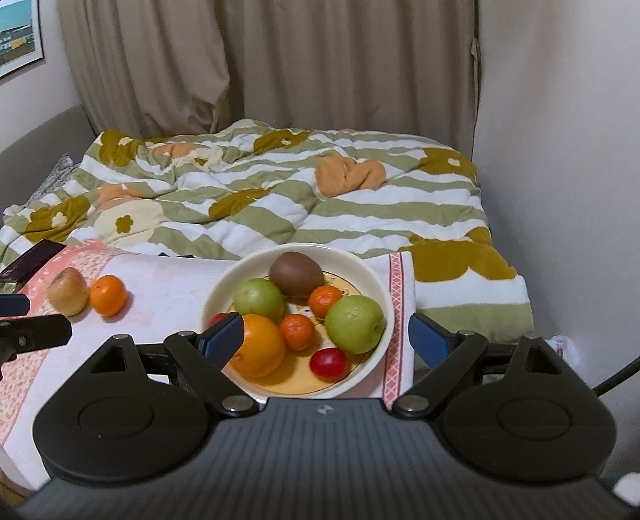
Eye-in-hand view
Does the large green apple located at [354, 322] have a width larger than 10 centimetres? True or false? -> false
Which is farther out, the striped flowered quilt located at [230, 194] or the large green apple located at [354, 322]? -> striped flowered quilt
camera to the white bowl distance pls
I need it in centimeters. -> 35.0
